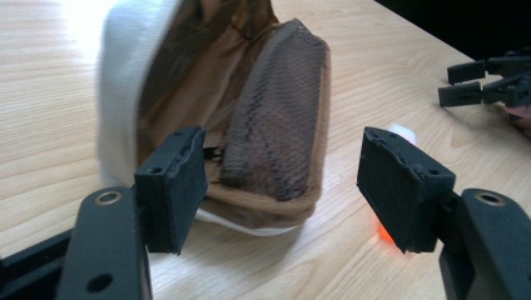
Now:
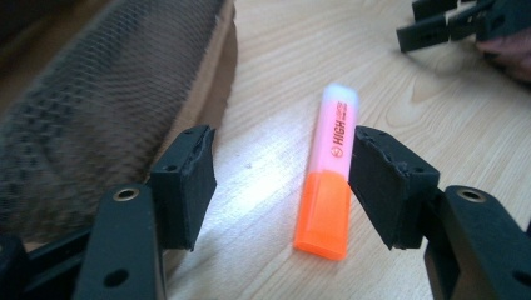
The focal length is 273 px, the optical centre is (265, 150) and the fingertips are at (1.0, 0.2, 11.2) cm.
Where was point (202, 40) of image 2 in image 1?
[314, 81]
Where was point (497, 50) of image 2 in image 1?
[520, 115]
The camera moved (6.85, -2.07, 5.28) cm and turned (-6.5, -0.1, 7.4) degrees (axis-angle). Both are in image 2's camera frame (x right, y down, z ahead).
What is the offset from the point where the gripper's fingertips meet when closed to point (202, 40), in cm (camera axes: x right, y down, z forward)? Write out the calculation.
Match in image 1: (314, 81)
Lens distortion: small
Corrected for the turn = (314, 81) rotated by (6.5, 0.1, -7.4) degrees = (305, 41)
Parallax in x = 305 − 202 = 103 px
Pixels from centre = 305 − 265 = 40 px
Depth = (focal length × move right − pixels from centre × move ahead) ÷ parallax = (273 × 6.85 − 40 × 5.28) ÷ 103 = (1870.05 − 211.2) ÷ 103 = 1658.85 ÷ 103 = 16.1 cm
Right of the camera = (x − centre x) × depth ÷ focal length = (202 − 265) × 16.1 ÷ 273 = -3.7 cm
Down from the camera = (y − centre y) × depth ÷ focal length = (40 − 150) × 16.1 ÷ 273 = -6.5 cm
Offset = (right, down, depth) − fingertips = (-3.7, -6.5, 16.1) − (1.0, 0.2, 11.2) = (-4.7, -6.7, 4.9) cm
Between the fingers? no
